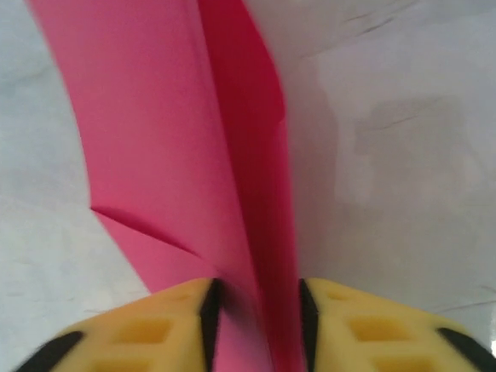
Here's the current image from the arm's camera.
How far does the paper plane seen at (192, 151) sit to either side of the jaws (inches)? left by 0.9 inches
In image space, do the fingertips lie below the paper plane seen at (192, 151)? yep
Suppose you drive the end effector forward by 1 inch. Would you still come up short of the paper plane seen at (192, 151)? yep
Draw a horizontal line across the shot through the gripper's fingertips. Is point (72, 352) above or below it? below
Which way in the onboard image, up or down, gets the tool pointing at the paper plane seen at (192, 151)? up
